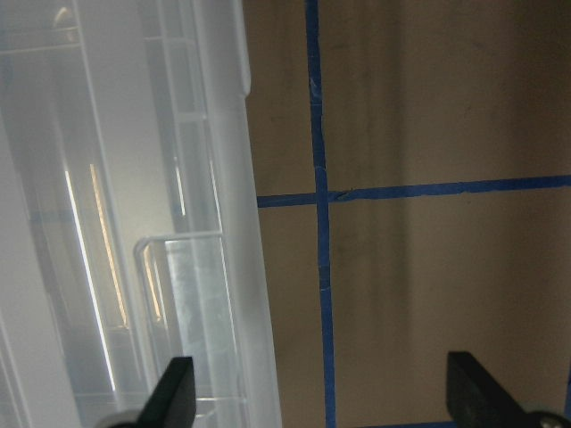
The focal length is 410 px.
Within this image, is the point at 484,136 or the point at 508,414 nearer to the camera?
the point at 508,414

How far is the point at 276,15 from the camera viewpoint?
0.319 m

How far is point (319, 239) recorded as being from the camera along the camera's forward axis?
36.3cm

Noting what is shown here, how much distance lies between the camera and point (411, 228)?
1.187 ft

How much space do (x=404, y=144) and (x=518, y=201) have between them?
0.373ft

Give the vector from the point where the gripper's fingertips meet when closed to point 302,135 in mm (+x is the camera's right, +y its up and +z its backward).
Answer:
(1, 122, -181)

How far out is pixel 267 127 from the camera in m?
0.339

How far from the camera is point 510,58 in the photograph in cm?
32.8

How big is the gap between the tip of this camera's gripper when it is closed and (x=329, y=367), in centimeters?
25.2

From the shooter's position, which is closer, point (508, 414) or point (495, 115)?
point (508, 414)

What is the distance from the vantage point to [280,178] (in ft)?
1.147

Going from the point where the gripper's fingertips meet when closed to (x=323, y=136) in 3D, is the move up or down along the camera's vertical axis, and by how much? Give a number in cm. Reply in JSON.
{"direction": "up", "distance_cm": 12.1}

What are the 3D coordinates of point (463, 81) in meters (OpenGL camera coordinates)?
(0.141, 0.106, -0.332)

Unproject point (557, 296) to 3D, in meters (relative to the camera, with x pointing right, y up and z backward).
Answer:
(0.247, -0.076, -0.379)

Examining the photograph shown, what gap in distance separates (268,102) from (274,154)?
0.042 m

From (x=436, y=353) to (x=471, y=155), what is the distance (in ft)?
0.613

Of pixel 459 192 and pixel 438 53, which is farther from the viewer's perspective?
pixel 459 192

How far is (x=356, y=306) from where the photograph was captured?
14.92 inches

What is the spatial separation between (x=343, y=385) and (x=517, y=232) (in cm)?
21.2

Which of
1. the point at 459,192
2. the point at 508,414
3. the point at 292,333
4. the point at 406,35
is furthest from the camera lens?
the point at 292,333

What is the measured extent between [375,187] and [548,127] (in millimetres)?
150

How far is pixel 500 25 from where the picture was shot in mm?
322

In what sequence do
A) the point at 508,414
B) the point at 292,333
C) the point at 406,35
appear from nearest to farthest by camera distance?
the point at 508,414, the point at 406,35, the point at 292,333

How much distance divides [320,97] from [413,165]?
0.315ft

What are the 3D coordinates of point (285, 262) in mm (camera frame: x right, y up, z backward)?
(-1, -43, -368)

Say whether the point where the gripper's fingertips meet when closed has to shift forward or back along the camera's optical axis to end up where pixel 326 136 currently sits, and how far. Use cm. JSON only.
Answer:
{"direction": "forward", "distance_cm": 18.1}

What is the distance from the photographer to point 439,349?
0.391 m
